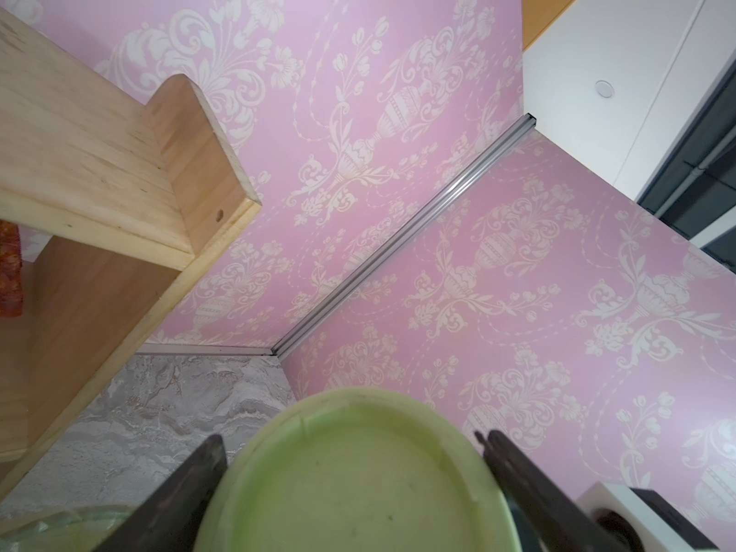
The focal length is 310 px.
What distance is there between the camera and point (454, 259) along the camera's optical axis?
0.837 m

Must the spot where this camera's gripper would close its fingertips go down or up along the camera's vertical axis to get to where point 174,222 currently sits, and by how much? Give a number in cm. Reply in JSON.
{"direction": "up", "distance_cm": 8.2}

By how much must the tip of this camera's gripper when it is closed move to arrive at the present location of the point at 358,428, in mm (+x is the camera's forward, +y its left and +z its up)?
(-5, -1, 8)

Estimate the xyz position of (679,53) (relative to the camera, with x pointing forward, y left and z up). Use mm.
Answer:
(1613, -1574, 1057)

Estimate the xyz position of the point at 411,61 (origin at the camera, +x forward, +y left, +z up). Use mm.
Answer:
(517, -72, 337)

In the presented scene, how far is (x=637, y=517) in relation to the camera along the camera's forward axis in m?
0.131

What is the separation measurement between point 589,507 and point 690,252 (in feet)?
2.463

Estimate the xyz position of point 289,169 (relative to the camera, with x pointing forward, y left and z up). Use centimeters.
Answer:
(53.4, 13.9, 17.5)

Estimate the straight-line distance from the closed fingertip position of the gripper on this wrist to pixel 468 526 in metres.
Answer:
0.034

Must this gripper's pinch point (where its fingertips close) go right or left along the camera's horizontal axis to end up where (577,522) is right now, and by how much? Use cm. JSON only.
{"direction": "right", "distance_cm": 4.5}

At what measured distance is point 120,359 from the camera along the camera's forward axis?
0.219m

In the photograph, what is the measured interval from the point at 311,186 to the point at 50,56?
396 millimetres

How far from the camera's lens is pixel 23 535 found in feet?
0.562

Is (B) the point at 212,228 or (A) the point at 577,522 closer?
(A) the point at 577,522

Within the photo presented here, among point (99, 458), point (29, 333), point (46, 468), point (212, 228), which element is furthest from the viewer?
point (99, 458)

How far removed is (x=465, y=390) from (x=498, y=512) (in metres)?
0.743

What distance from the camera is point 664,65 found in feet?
5.623

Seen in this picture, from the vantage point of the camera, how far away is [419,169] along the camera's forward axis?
0.739 m

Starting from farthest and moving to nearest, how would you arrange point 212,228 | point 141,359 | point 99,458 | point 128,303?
1. point 141,359
2. point 99,458
3. point 128,303
4. point 212,228

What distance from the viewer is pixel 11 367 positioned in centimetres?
25.7

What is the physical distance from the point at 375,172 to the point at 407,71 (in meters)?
0.187

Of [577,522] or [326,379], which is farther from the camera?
[326,379]

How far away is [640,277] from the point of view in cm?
66.7

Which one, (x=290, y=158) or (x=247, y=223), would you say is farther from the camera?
(x=290, y=158)

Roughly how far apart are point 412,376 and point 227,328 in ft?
1.608

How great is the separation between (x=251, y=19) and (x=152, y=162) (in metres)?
0.240

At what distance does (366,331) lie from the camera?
0.902 meters
